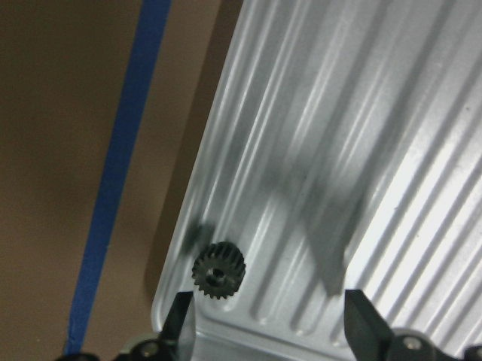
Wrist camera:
> How far to the left or right of where the gripper is pointing is the small black bearing gear at (220, 267)? (Unit: mm) Count right as positive.
-21
> How far back from the lens is the small black bearing gear at (220, 267)? (Unit: mm)
142
> The small black bearing gear at (220, 267): does the gripper go up or down in its camera picture to point straight at it?
up
